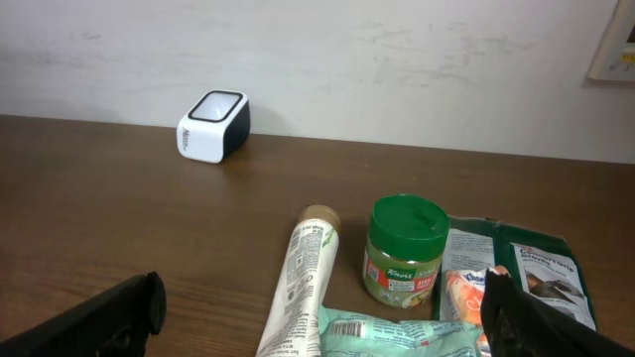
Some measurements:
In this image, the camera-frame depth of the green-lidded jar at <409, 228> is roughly 260 mm.
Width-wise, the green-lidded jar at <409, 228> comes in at 62 mm.
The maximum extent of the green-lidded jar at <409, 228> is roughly 99 mm.
